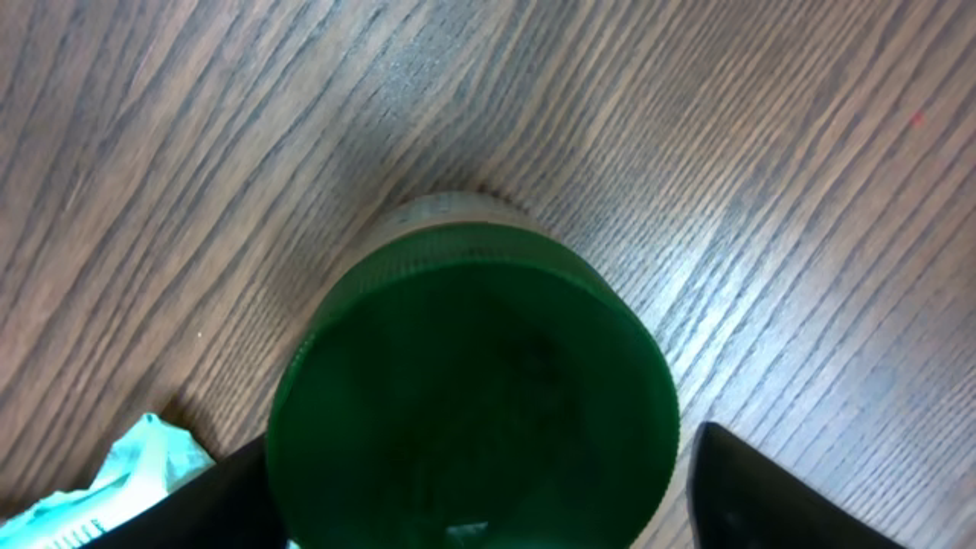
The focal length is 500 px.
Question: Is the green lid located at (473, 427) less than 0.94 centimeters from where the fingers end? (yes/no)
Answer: no

